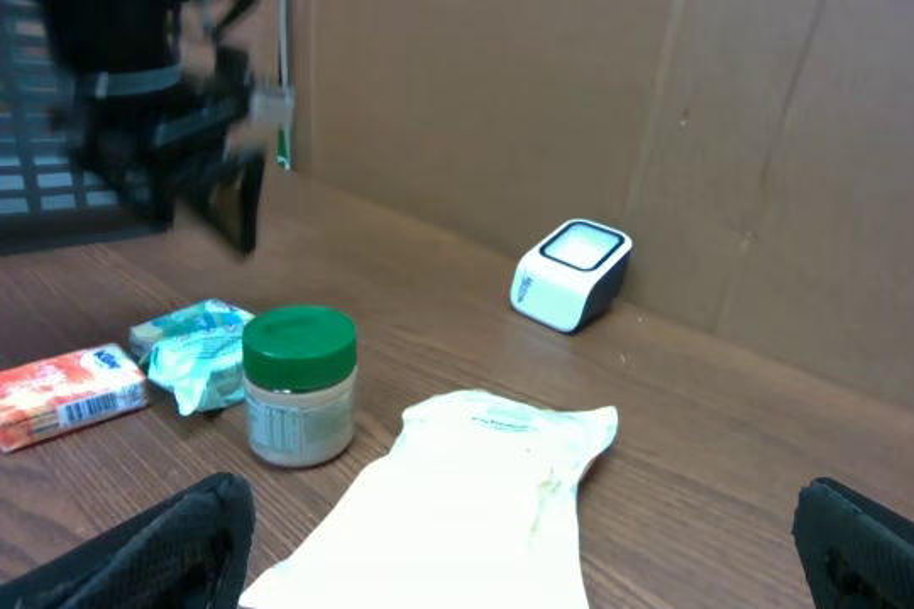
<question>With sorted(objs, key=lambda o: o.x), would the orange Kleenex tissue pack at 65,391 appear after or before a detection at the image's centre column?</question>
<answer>Before</answer>
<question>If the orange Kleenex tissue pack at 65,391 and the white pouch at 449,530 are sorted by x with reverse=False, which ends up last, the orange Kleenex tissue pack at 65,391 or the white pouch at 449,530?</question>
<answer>The white pouch</answer>
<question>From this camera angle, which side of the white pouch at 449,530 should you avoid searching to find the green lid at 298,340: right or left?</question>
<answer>Right</answer>
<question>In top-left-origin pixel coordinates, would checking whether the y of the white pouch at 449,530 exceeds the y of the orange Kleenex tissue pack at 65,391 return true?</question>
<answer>Yes</answer>
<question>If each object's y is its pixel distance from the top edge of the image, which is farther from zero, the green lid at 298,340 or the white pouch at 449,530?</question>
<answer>The white pouch</answer>
